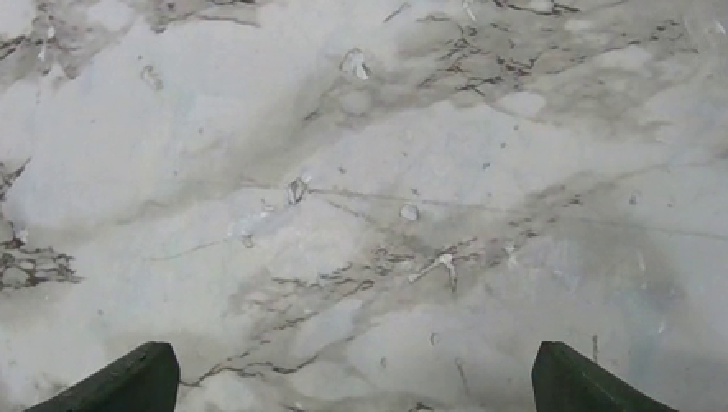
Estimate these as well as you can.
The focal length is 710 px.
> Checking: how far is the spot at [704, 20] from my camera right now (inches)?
about 7.5 in
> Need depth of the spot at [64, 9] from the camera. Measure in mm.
about 299 mm
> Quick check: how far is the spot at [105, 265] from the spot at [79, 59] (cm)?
about 8.4 cm
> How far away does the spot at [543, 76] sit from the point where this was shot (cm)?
about 20.8 cm
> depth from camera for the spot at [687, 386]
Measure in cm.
about 18.0 cm
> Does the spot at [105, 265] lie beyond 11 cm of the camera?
yes
